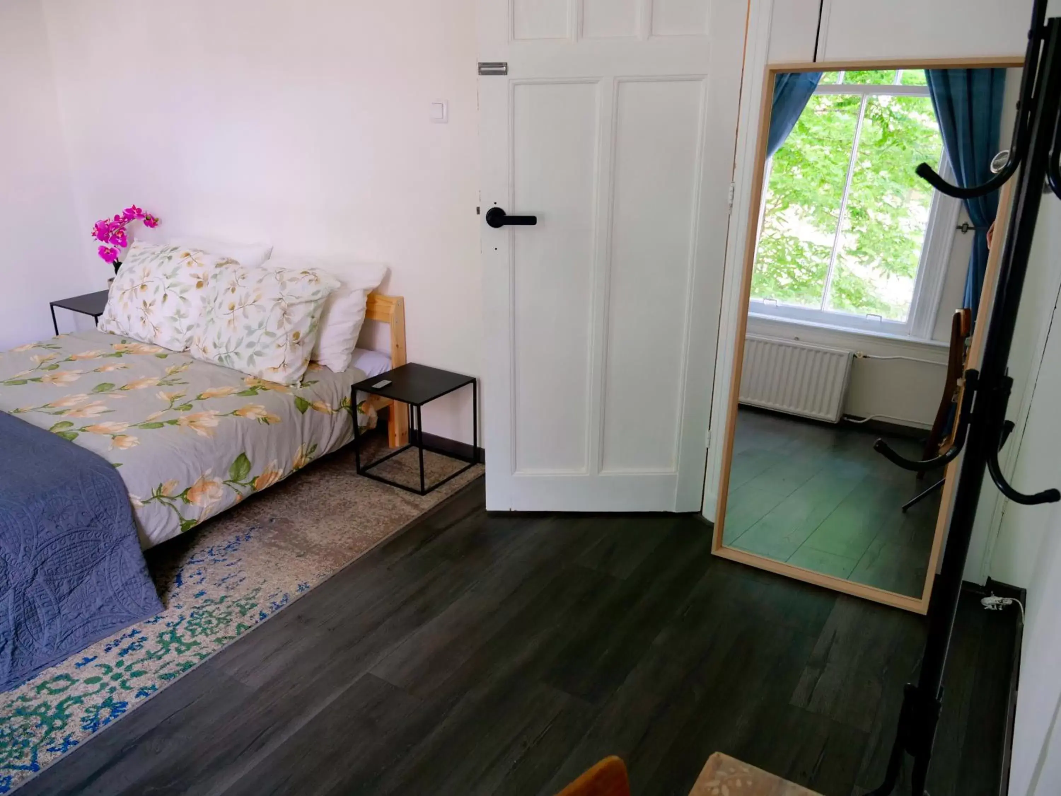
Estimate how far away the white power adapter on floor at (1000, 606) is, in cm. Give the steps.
Endpoints: (981, 598), (1024, 618)
Physical span ≈ 14.6 cm
Apparent span = √((1024 − 981)² + (618 − 598)²) = 47 px
Focal length ≈ 760 px
Depth = focal length × physical span ÷ apparent span = 760 × 14.6 ÷ 47 = 236.1 cm
